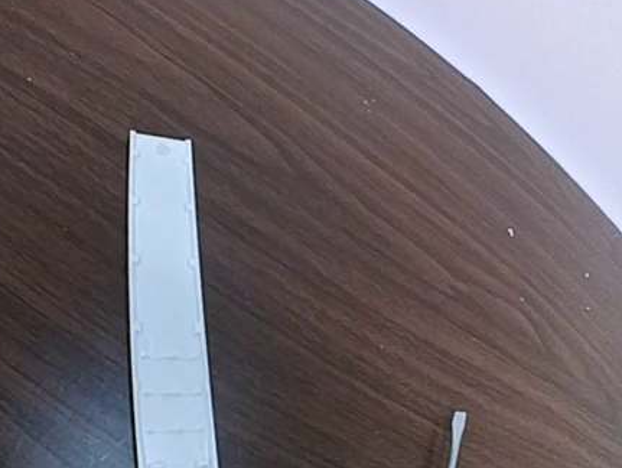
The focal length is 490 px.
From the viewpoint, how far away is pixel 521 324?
11.84 inches

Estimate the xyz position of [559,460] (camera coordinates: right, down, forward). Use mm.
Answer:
(163, 141, 265)

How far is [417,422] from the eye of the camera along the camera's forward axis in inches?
8.62

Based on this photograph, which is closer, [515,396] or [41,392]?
[41,392]

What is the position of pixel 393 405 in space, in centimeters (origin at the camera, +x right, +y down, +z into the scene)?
(3.9, 7.9, 21.6)

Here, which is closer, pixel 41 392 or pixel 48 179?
pixel 41 392

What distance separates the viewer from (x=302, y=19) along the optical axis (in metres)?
0.332

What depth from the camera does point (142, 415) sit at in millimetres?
155

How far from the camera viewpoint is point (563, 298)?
0.349m

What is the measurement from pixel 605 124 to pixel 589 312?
206mm

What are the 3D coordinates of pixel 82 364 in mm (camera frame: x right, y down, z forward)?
(-79, 45, 153)

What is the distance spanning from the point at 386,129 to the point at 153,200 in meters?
0.173

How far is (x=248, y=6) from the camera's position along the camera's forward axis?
307mm

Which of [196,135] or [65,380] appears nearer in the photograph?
[65,380]

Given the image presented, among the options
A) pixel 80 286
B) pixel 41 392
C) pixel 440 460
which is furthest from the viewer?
pixel 440 460

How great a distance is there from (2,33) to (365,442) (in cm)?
26.0

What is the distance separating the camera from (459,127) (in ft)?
1.231

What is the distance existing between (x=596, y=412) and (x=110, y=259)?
13.69 inches

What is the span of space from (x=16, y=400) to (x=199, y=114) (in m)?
0.159

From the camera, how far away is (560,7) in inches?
14.91

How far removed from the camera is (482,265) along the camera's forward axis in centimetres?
30.5

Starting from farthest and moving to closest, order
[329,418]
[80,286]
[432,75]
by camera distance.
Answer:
[432,75] > [329,418] > [80,286]

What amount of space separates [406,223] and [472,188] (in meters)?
0.090
